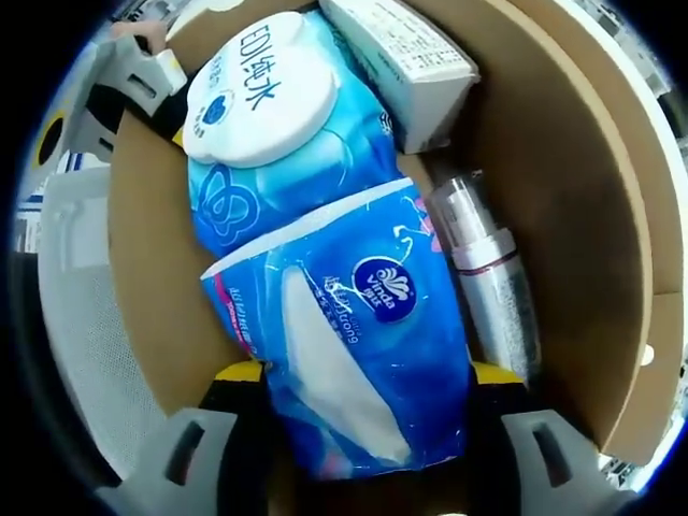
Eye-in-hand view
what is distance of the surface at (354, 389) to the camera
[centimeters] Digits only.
7.0
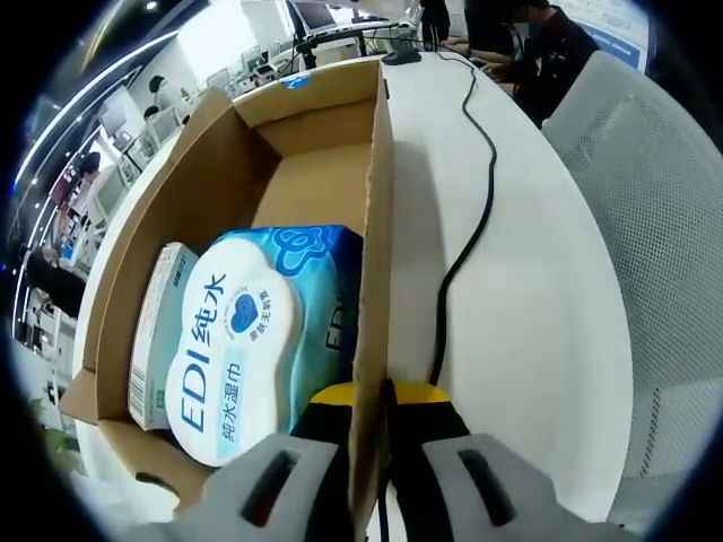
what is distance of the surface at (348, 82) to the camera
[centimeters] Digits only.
15.3
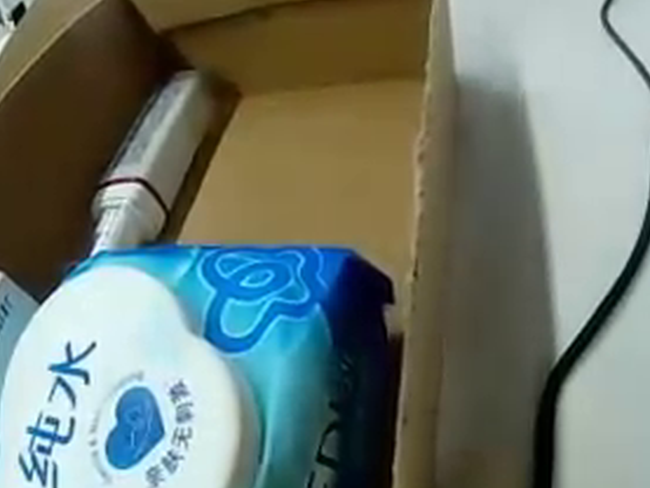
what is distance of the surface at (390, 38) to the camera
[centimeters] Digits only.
21.6
